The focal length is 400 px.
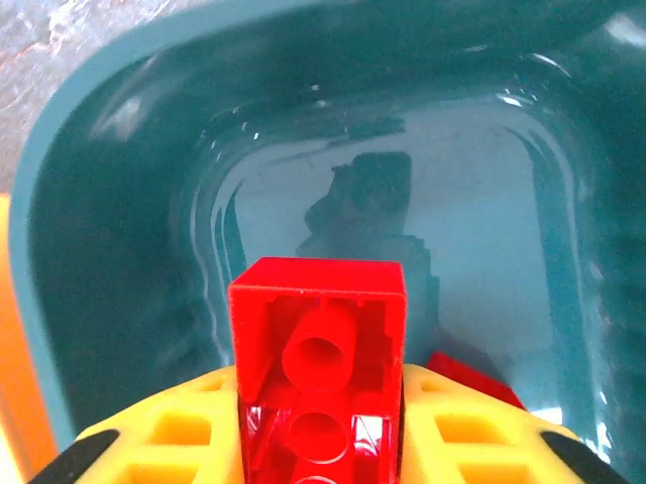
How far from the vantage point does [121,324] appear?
0.108 m

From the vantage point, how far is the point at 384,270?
0.080 meters

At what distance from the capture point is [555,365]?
0.452 ft

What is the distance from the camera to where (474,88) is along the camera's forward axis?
0.400 feet

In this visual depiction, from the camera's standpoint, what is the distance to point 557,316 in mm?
135

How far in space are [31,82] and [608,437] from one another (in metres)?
0.245

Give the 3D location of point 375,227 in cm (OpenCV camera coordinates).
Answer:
(1.7, -0.4, 13.8)

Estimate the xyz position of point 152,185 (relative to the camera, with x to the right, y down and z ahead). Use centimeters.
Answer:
(-5.2, -1.6, 11.7)

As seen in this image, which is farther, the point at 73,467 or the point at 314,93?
the point at 314,93

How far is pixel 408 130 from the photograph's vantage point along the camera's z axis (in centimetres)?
13.1

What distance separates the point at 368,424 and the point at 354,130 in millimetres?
91

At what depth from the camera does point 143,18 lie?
138 mm

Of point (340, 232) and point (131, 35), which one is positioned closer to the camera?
point (131, 35)

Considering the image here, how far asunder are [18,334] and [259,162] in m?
0.084

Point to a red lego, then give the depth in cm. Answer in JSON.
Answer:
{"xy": [319, 323], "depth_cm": 7.0}

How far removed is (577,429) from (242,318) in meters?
0.136

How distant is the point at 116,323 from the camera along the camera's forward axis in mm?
106

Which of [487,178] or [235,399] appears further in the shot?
[487,178]
